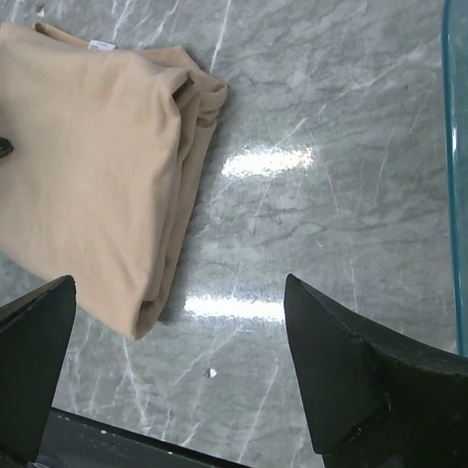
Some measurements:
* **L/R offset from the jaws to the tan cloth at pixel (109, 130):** 6 centimetres to the left
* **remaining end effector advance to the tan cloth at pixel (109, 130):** 19 centimetres
